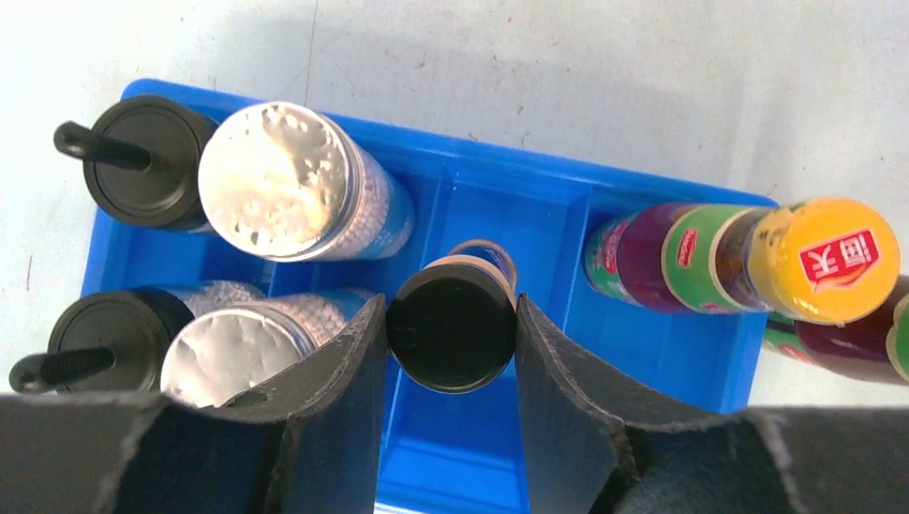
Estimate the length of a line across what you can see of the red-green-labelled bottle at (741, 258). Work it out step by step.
True size ≈ 3.4 cm
Edge pixels: (741, 206), (741, 311)
Apparent size = 311 - 206 = 105 px
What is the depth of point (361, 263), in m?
0.314
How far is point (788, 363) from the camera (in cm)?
30.5
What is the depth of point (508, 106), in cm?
31.4
